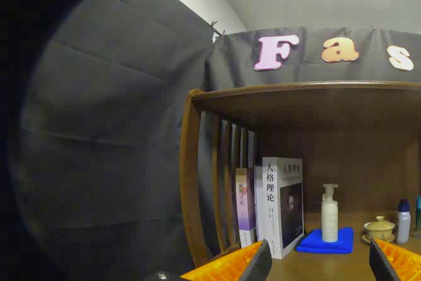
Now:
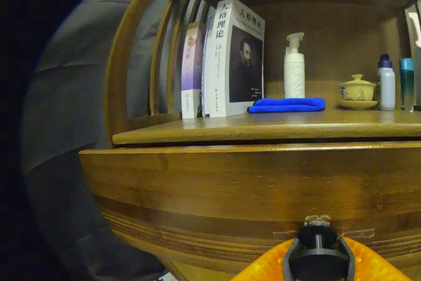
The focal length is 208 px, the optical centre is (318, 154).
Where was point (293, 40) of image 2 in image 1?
[329, 189]
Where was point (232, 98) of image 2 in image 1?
[284, 245]
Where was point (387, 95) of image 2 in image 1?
[402, 234]
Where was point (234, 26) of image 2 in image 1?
[281, 187]
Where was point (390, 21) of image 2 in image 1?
[412, 147]
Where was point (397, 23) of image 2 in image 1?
[419, 146]
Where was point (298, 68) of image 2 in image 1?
[333, 216]
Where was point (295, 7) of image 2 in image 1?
[327, 136]
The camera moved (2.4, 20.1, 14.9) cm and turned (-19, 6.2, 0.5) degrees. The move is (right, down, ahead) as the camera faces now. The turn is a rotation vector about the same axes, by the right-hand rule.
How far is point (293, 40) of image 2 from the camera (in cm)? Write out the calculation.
Same point in image 1: (329, 189)
Lens distortion: too large to triangulate
Depth by eye ≈ 37.9 cm
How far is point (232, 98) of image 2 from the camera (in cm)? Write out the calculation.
Same point in image 1: (284, 245)
Lens distortion: too large to triangulate
Depth by eye ≈ 32.8 cm
